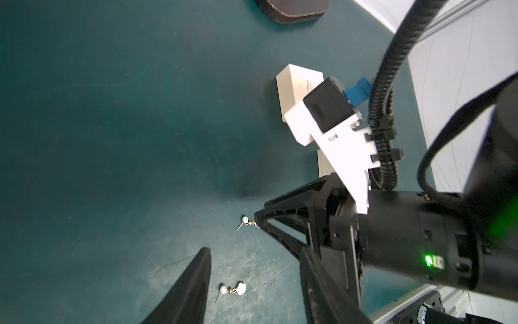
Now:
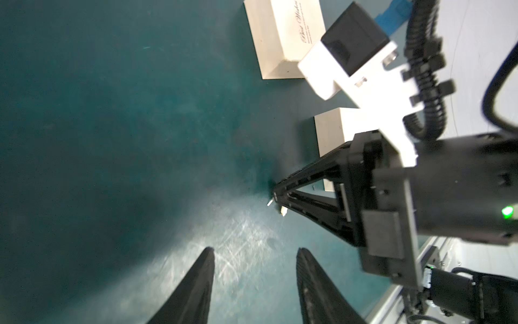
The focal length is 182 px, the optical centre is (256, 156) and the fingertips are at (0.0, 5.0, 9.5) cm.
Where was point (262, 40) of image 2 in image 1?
[284, 100]
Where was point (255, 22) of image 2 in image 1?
[281, 88]
